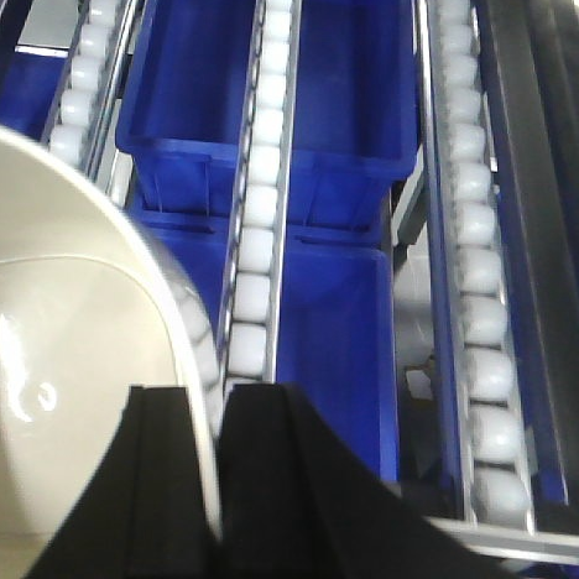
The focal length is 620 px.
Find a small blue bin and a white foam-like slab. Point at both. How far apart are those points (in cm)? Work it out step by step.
Small blue bin: at (365, 132), depth ≈ 83.6 cm
White foam-like slab: at (483, 312), depth ≈ 38.8 cm
Offset across the image ≈ 20.6 cm
Depth offset = 83.6 - 38.8 = 44.8 cm
Distance = sqrt(offset across the image^2 + depth offset^2) = sqrt(20.6^2 + 44.8^2) = 49.3 cm
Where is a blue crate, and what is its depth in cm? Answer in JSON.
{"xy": [334, 338], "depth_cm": 91.3}
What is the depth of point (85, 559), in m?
0.069
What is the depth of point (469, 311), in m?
0.393
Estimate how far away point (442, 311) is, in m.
0.417
